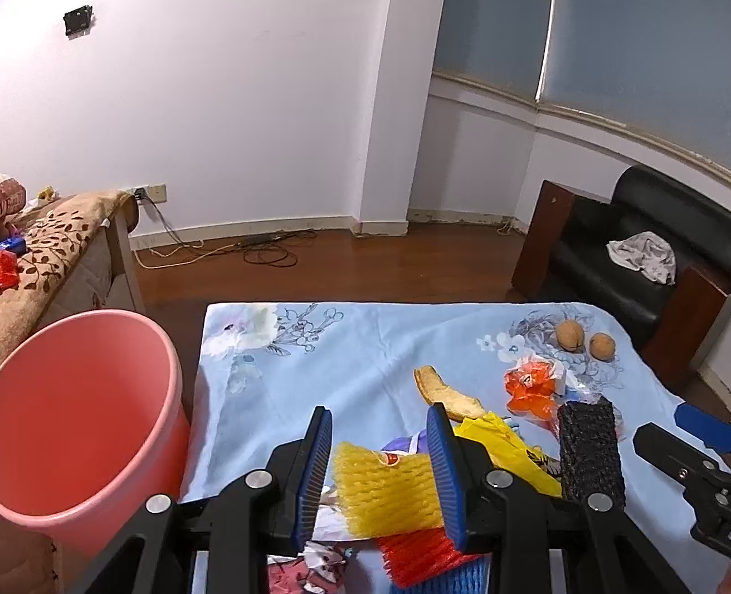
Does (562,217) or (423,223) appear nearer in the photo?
(562,217)

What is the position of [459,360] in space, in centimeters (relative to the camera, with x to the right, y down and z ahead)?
(9.2, 6.2, 32.2)

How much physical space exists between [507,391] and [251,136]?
1584 millimetres

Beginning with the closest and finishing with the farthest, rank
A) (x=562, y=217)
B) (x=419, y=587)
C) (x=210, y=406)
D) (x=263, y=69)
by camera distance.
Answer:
(x=419, y=587) → (x=210, y=406) → (x=562, y=217) → (x=263, y=69)

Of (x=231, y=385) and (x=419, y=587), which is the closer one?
(x=419, y=587)

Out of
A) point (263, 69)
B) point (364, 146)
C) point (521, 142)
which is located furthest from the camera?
point (521, 142)

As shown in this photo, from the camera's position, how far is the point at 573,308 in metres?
0.412

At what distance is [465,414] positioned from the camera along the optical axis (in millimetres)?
253

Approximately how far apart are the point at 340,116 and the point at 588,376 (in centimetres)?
161.1

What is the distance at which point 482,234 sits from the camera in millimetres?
2136

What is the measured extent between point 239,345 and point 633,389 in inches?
17.00

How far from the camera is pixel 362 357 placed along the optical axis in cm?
31.0

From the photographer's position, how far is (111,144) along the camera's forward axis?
3.813 feet

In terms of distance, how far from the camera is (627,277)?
965mm

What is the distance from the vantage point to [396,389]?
0.283m

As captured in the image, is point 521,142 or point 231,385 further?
point 521,142

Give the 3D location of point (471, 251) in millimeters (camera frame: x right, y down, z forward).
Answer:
(595, -264, 1872)

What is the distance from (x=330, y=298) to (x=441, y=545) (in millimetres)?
1185

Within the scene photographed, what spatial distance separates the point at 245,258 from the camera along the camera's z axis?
148.8 centimetres

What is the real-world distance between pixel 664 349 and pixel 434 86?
170.5 centimetres

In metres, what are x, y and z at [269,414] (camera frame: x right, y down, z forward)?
(-0.074, 0.089, 0.244)

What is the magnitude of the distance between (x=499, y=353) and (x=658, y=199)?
1544 millimetres

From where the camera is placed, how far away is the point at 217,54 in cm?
115.2
